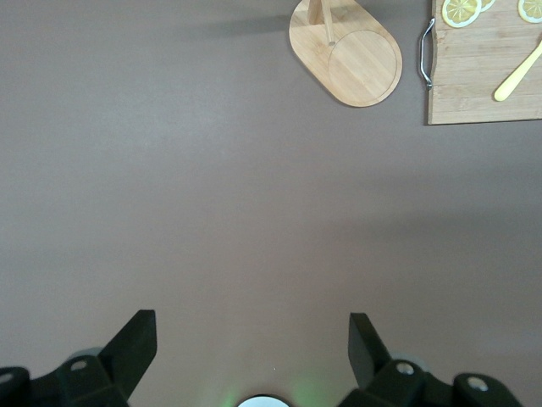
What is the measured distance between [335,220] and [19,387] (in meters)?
0.567

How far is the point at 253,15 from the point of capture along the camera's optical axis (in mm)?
567

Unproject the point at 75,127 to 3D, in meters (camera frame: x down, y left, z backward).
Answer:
(-0.149, 0.370, -0.610)

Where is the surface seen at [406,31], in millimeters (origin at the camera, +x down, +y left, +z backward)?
(-304, -229, -564)

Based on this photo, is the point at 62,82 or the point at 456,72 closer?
the point at 456,72

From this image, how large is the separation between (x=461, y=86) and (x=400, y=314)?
1.452 ft

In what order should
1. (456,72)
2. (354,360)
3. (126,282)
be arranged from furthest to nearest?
(126,282) → (456,72) → (354,360)

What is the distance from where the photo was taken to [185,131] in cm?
60.6

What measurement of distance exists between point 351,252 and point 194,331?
36.2 cm

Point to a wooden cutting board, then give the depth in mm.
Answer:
(483, 76), 559 mm

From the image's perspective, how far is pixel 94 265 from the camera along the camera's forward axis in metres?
0.660

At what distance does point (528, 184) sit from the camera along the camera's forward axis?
608 mm

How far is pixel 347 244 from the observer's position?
2.093 feet

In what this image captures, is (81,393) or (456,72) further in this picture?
(456,72)

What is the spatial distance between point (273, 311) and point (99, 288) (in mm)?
361

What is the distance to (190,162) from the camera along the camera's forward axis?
61.6 cm

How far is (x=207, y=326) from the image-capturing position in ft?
2.228

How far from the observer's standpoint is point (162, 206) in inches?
24.94
